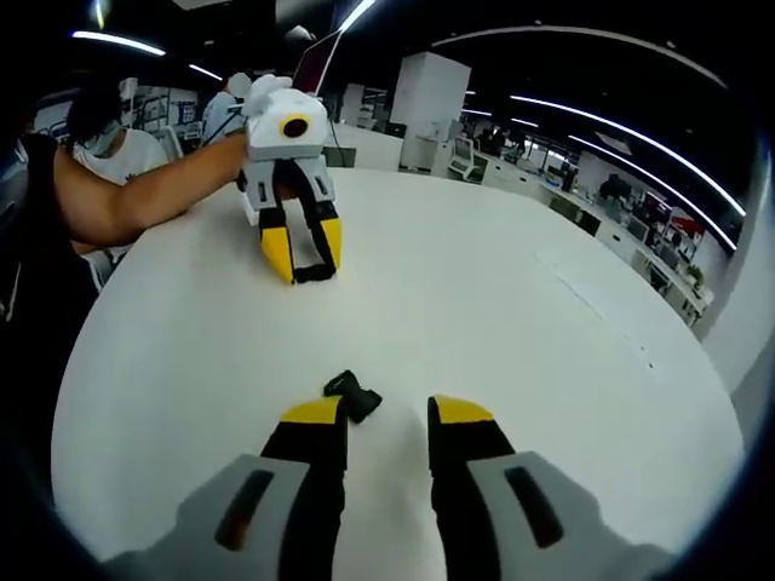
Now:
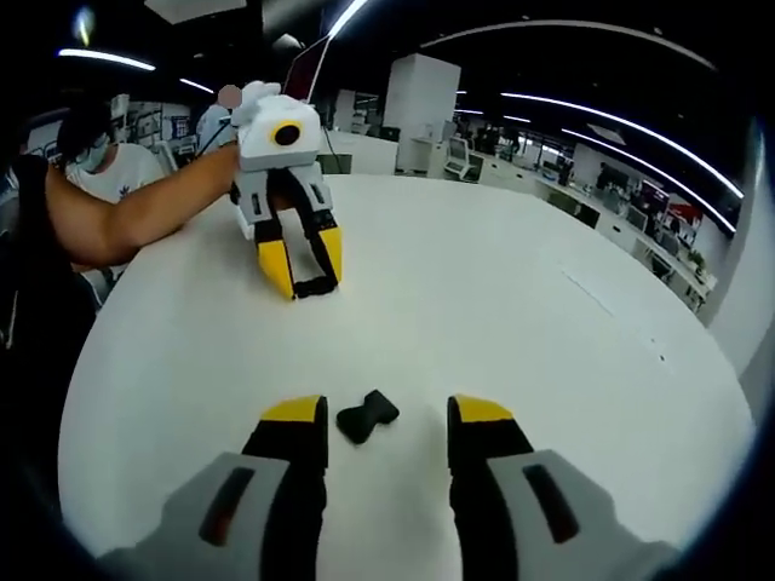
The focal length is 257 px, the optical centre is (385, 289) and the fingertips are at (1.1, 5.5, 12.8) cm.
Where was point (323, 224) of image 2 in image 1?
[325, 214]
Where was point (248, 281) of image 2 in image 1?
[250, 265]
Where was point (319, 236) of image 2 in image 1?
[320, 226]
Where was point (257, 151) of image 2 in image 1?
[265, 142]
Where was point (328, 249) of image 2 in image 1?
[328, 239]
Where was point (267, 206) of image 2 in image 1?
[272, 194]
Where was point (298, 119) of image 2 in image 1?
[307, 113]
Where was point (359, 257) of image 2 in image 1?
[358, 248]
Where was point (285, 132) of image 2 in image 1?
[293, 125]
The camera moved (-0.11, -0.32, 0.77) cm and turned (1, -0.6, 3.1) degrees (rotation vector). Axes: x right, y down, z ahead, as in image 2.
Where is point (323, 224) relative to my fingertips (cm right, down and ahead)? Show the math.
Match in image 1: (325, 214)
Lens distortion: small
Corrected for the turn = (325, 214) rotated by (-1, 0.6, -3.1) degrees = (324, 222)
Disparity in y = 222 - 224 = -2 px, too small to triangulate
Depth ≈ 21.8 cm
Right of the camera ≈ -5.5 cm
Down from the camera ≈ -5.8 cm
From the fingertips = (right, down, depth) - fingertips = (-5.5, -5.8, 21.8) - (1.1, 5.5, 12.8) = (-6.6, -11.3, 9.0) cm
Would the fingertips close on that exact spot? no
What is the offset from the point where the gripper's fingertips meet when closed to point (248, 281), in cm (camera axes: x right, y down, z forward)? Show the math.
Match in image 1: (250, 265)
Lens distortion: small
Corrected for the turn = (250, 265) rotated by (-1, 0.6, -3.1) degrees = (253, 277)
Disparity in x = 253 - 248 = 5 px, too small to triangulate
Depth ≈ 20.8 cm
Right of the camera ≈ -12.4 cm
Down from the camera ≈ -0.7 cm
From the fingertips = (right, down, depth) - fingertips = (-12.4, -0.7, 20.8) - (1.1, 5.5, 12.8) = (-13.5, -6.2, 8.0) cm
Would the fingertips close on that exact spot? no
